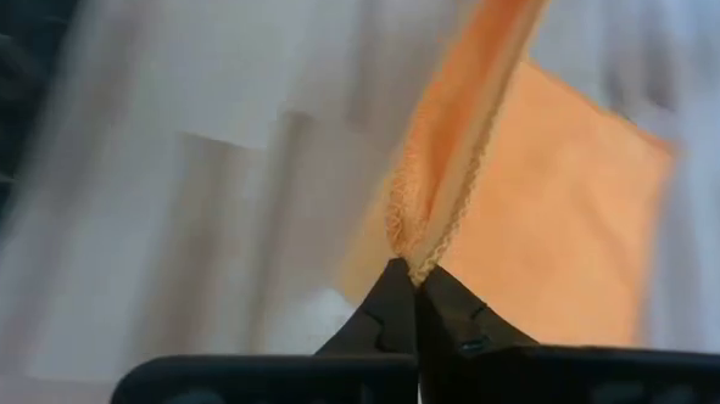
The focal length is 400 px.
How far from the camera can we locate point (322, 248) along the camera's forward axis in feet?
0.642

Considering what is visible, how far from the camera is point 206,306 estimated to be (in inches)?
6.83

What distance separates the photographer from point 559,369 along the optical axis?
3.5 cm

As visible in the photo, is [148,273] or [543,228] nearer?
[148,273]

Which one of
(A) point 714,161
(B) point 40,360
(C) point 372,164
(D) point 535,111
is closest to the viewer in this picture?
(B) point 40,360

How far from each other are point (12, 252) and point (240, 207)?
0.291ft

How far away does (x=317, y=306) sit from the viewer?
0.188 m

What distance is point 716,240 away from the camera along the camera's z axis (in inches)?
11.58

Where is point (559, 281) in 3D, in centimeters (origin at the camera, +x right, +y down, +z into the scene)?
(12.0, 4.8, 23.4)

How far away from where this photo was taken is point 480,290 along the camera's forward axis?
215mm

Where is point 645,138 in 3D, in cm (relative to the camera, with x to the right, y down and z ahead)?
(21.8, -4.9, 29.7)

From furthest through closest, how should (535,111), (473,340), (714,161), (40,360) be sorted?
(714,161), (535,111), (40,360), (473,340)

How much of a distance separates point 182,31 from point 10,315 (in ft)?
0.479

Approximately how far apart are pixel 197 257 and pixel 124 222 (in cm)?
3.4

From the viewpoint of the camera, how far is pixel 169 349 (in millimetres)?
165

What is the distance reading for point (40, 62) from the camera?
0.509 feet

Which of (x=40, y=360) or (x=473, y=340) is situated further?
(x=40, y=360)

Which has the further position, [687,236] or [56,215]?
[687,236]

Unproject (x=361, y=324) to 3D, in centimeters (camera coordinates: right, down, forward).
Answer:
(0.0, 2.1, 6.8)

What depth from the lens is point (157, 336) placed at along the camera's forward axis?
0.165 metres

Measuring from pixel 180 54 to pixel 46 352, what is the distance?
143 mm

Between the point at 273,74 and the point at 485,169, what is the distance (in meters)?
0.133

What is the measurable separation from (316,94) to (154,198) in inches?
3.83
